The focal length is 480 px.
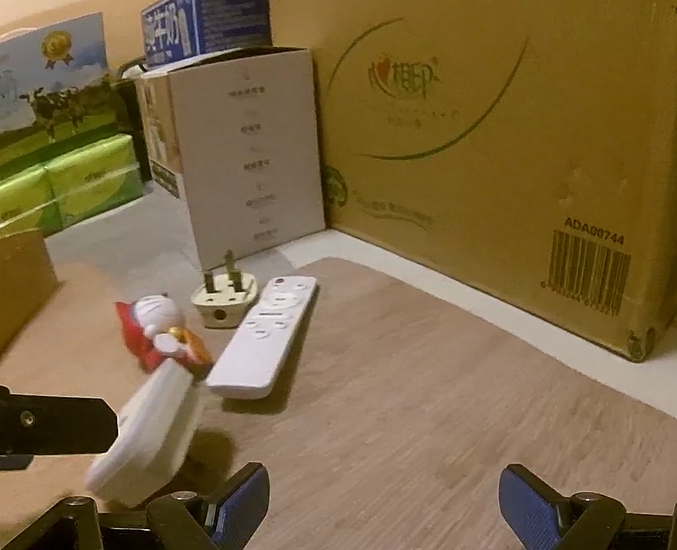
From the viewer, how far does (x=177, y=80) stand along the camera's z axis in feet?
1.153

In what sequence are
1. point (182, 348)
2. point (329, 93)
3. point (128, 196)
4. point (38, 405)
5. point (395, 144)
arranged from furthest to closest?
1. point (128, 196)
2. point (329, 93)
3. point (395, 144)
4. point (182, 348)
5. point (38, 405)

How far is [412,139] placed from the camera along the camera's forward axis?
13.98 inches

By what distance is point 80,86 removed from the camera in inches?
23.68

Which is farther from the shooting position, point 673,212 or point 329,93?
point 329,93

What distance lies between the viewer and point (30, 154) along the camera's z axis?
0.588 m

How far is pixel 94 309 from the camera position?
39.3 centimetres

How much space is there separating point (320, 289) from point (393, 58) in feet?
0.612

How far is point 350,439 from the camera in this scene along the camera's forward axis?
0.789 ft

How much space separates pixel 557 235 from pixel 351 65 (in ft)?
0.708

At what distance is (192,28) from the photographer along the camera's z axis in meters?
0.469

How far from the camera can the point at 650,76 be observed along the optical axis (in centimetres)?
19.9

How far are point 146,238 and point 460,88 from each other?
1.241ft

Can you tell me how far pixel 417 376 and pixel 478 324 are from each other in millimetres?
69

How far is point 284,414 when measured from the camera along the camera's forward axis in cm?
26.0

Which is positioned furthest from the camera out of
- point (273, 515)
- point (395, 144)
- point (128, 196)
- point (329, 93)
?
point (128, 196)

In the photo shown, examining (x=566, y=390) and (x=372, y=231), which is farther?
(x=372, y=231)

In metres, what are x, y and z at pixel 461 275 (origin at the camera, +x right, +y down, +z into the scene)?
(0.093, -0.001, 0.365)

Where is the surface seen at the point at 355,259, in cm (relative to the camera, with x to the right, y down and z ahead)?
(1.4, -1.4, 41.9)

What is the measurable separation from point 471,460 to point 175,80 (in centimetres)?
34.2

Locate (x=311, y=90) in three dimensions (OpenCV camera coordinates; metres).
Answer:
(-0.027, -0.169, 0.420)

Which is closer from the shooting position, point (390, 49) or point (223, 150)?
point (390, 49)

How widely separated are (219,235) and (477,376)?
25.9cm
